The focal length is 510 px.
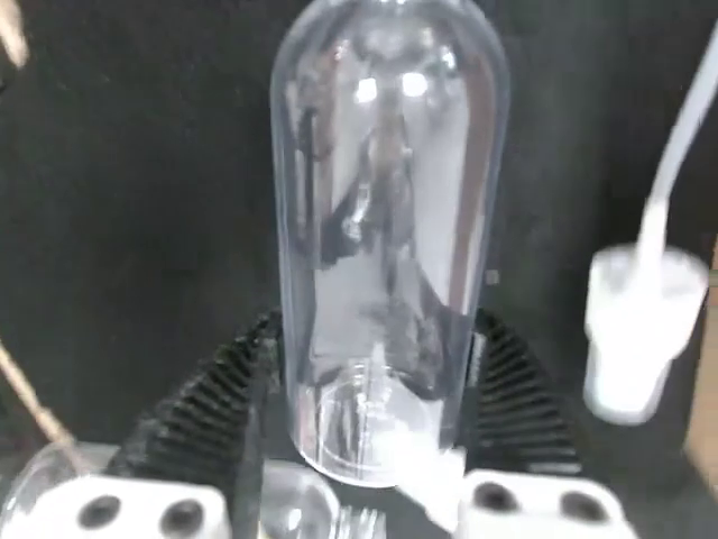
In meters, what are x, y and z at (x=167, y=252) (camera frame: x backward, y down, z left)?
(-0.133, -0.003, 0.048)

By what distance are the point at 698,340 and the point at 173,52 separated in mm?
150

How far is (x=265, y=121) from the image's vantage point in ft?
0.378

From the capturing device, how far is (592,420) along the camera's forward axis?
15.5cm

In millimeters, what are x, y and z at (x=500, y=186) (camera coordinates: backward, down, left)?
(-120, -18, -35)

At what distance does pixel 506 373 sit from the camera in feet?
0.343

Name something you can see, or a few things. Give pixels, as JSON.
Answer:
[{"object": "bottle", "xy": [387, 225]}]

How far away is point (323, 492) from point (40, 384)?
0.312ft

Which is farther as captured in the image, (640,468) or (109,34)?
(640,468)

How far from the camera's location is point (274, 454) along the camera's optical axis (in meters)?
0.166

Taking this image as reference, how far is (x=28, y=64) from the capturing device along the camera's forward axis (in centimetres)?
11.1

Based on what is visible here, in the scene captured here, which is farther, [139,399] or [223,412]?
[139,399]

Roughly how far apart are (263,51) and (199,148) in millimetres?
27

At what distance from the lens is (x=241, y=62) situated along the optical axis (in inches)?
4.30

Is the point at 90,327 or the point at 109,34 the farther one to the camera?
the point at 90,327

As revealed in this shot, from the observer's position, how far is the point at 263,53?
108 mm

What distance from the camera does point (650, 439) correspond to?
158 millimetres
